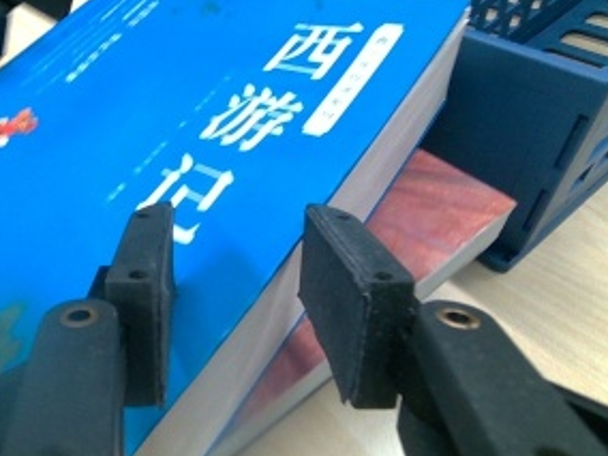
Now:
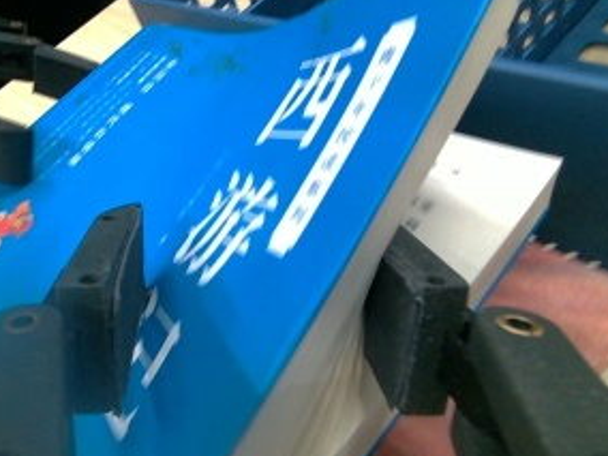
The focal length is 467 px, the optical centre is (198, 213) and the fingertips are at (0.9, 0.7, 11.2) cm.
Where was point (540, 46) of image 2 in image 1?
[525, 27]
